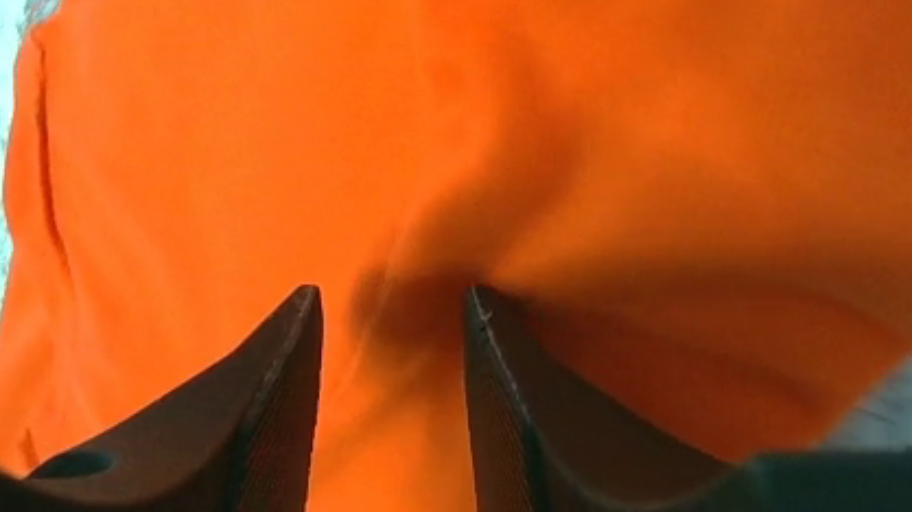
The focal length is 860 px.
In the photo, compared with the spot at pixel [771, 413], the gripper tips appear higher.
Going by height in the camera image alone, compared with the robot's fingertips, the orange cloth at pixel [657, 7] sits higher.
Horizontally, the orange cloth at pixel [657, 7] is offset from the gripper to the right.
